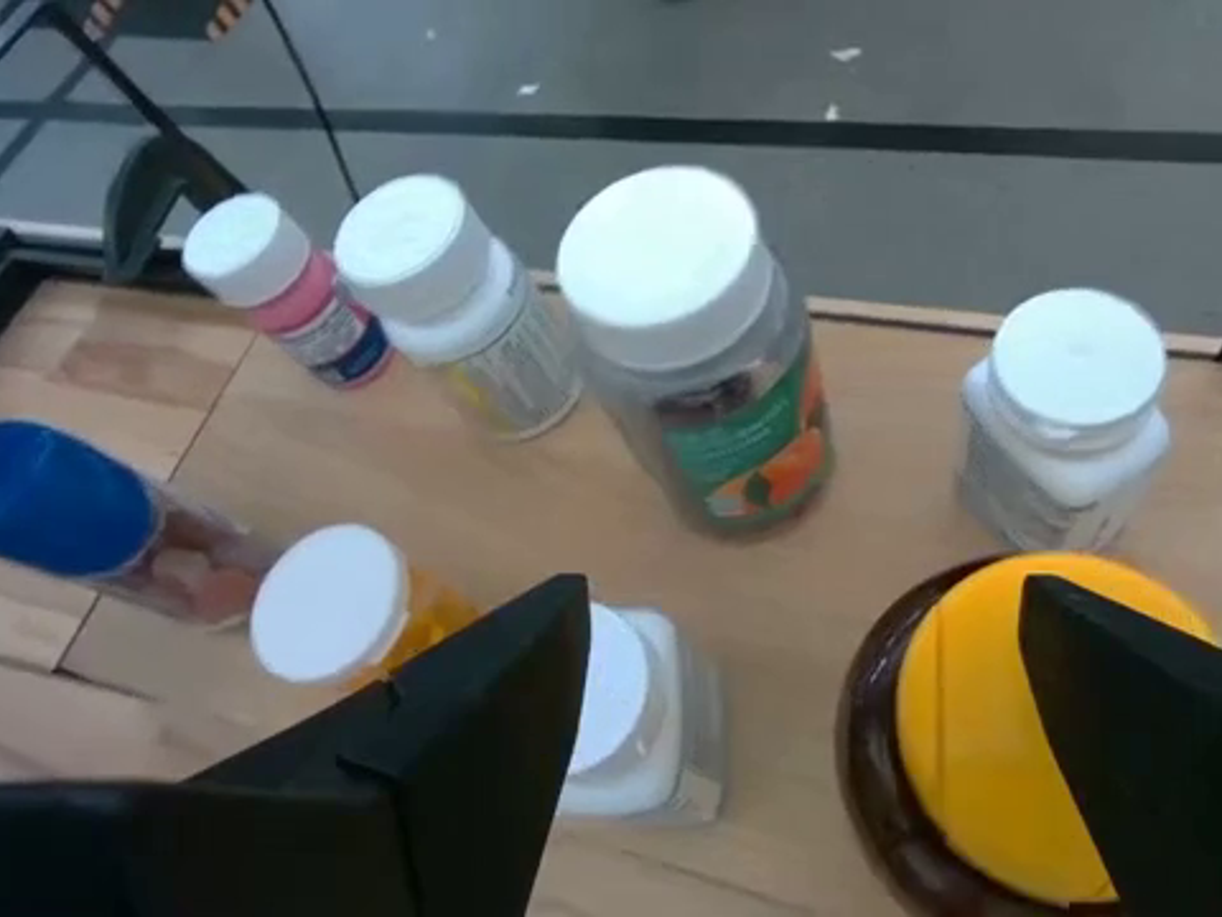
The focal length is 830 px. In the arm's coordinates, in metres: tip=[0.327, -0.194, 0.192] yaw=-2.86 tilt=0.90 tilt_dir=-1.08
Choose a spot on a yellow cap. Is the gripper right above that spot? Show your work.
Yellow cap: pixel (978, 760)
Where the gripper would land: (908, 779)
Error right in the image: about 0.019 m
Error up in the image: about -0.018 m, after correcting for the viewing angle (in raw pixels, the point is above the landing spot)
Image right, in the arm's axes = (cos(yaw), sin(yaw)) = (cos(-2.86), sin(-2.86)) = (-0.961, -0.278)
Image up, in the arm's axes = (-sin(yaw), cos(yaw)) = (0.278, -0.961)
Move = error right * image right + error up * image up = 0.019 * (-0.961, -0.278) + (-0.018) * (0.278, -0.961) = (-0.023, 0.012) m
Goal = tip + move = (0.327, -0.194) + (-0.023, 0.012) = (0.304, -0.182) m
Distance to move = sqrt((-0.023)^2 + 0.012^2) = 0.026 m
Lined up (within 0.02 m)? 0.026 >= 0.02, so no
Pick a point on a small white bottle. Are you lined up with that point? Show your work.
Small white bottle: pixel (650, 742)
Where the gripper would land: (908, 779)
Error right in the image: about -0.052 m
Error up in the image: about -0.001 m
Image right, in the arm's axes = (cos(yaw), sin(yaw)) = (cos(-2.86), sin(-2.86)) = (-0.961, -0.278)
Image up, in the arm's axes = (-sin(yaw), cos(yaw)) = (0.278, -0.961)
Move = error right * image right + error up * image up = -0.052 * (-0.961, -0.278) + (-0.001) * (0.278, -0.961) = (0.050, 0.015) m
Goal = tip + move = (0.327, -0.194) + (0.050, 0.015) = (0.377, -0.179) m
Distance to move = sqrt(0.050^2 + 0.015^2) = 0.052 m
Lined up (within 0.02 m)? 0.052 >= 0.02, so no
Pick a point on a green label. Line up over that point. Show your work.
Green label: pixel (747, 436)
Where the gripper would land: (908, 779)
Error right in the image: about -0.029 m
Error up in the image: about 0.077 m
Image right, in the arm's axes = (cos(yaw), sin(yaw)) = (cos(-2.86), sin(-2.86)) = (-0.961, -0.278)
Image up, in the arm's axes = (-sin(yaw), cos(yaw)) = (0.278, -0.961)
Move = error right * image right + error up * image up = -0.029 * (-0.961, -0.278) + 0.077 * (0.278, -0.961) = (0.049, -0.066) m
Goal = tip + move = (0.327, -0.194) + (0.049, -0.066) = (0.376, -0.260) m
Distance to move = sqrt(0.049^2 + (-0.066)^2) = 0.082 m
Lined up before the move (within 0.02 m)? 0.082 >= 0.02, so no
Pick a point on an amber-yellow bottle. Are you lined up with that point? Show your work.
Amber-yellow bottle: pixel (355, 610)
Where the gripper would land: (908, 779)
Error right in the image: about -0.141 m
Error up in the image: about 0.039 m
Image right, in the arm's axes = (cos(yaw), sin(yaw)) = (cos(-2.86), sin(-2.86)) = (-0.961, -0.278)
Image up, in the arm's axes = (-sin(yaw), cos(yaw)) = (0.278, -0.961)
Move = error right * image right + error up * image up = -0.141 * (-0.961, -0.278) + 0.039 * (0.278, -0.961) = (0.146, 0.002) m
Goal = tip + move = (0.327, -0.194) + (0.146, 0.002) = (0.473, -0.192) m
Distance to move = sqrt(0.146^2 + 0.002^2) = 0.146 m
Lined up (within 0.02 m)? 0.146 >= 0.02, so no
